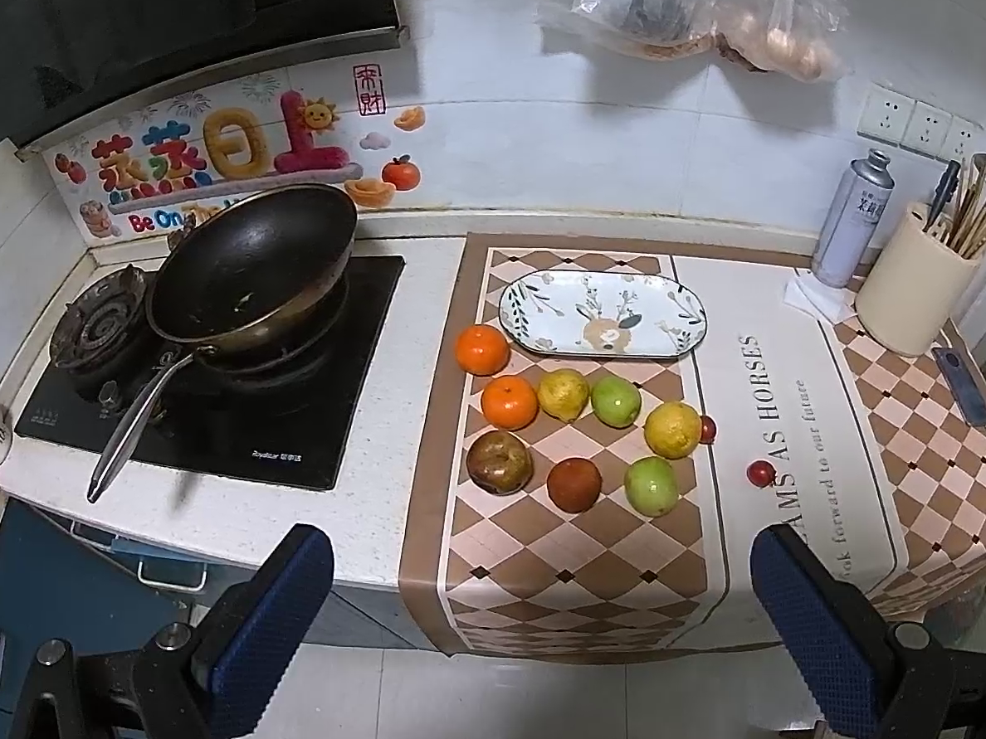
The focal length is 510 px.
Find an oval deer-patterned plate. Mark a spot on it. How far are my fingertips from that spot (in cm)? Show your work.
Where the fingertips would meet: pixel (538, 510), depth ≈ 13.1 cm
Oval deer-patterned plate: pixel (528, 329), depth ≈ 66.1 cm
Forward = object depth - fingertip depth = 66.1 - 13.1 = 53.0 cm
Right of the fingertips ≈ -1.4 cm
Down from the fingertips ≈ -9.8 cm
Total distance = √(forward² + right² + down²) = √(53.0² + (-1.4)² + (-9.8)²) = 53.9 cm
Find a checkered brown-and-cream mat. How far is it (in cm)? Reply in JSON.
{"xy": [578, 561], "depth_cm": 47.8}
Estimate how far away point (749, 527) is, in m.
0.50
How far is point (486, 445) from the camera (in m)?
0.50
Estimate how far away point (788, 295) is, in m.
0.72
